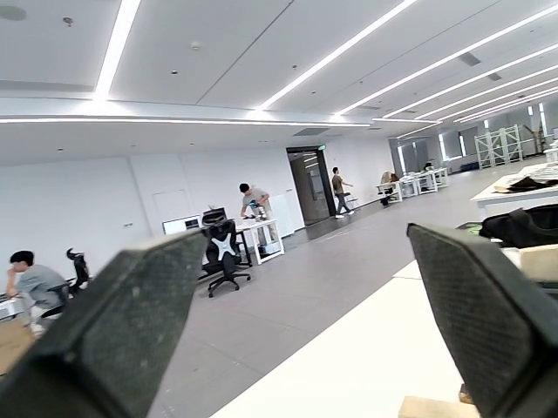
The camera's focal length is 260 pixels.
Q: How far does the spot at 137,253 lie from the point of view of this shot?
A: 2.5 in.
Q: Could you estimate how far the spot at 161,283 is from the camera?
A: 2.7 in.
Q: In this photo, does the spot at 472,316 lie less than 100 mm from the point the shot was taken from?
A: Yes.
